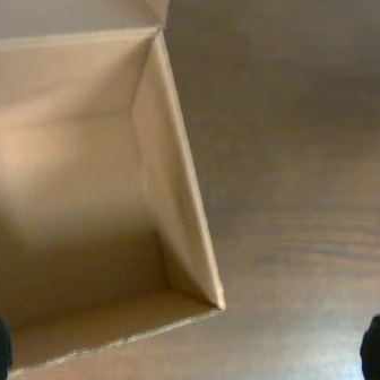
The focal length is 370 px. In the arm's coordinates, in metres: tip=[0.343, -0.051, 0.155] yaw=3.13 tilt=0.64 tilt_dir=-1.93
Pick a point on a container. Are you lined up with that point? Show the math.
Container: pixel (174, 192)
Going straight down, the gripper lands at: (130, 285)
Offset right in the picture ≈ 0.015 m
Offset up in the picture ≈ 0.054 m
Picture right, in the arm's axes = (cos(yaw), sin(yaw)) = (cos(3.13), sin(3.13)) = (-1.000, 0.012)
Picture up, in the arm's axes = (-sin(yaw), cos(yaw)) = (-0.012, -1.000)
Move = offset right · picture right + offset up · picture up = 0.015 · (-1.000, 0.012) + 0.054 · (-0.012, -1.000) = (-0.016, -0.054) m
Goal = tip + move = (0.343, -0.051) + (-0.016, -0.054) = (0.327, -0.105) m
Length of the move = √((-0.016)² + (-0.054)²) = 0.056 m
Lined up (within 0.02 m)? 0.056 ≥ 0.02, so no
